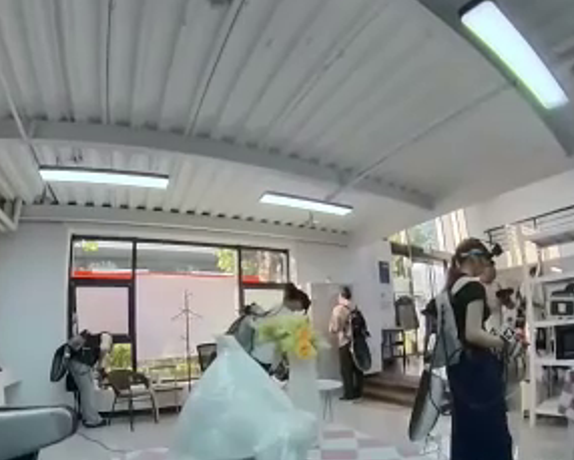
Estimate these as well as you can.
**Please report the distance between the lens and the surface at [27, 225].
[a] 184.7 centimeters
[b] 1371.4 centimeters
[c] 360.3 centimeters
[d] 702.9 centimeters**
[c]

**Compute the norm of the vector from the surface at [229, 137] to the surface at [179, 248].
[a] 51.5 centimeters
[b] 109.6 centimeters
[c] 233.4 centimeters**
[c]

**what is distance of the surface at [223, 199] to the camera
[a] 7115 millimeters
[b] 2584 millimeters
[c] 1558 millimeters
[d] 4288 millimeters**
[d]

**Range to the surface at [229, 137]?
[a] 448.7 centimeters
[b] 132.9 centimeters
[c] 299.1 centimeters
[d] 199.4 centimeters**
[c]

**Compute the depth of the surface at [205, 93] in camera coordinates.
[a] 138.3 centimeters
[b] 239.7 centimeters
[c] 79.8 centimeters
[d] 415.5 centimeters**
[b]

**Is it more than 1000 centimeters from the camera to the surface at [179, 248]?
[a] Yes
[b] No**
[b]

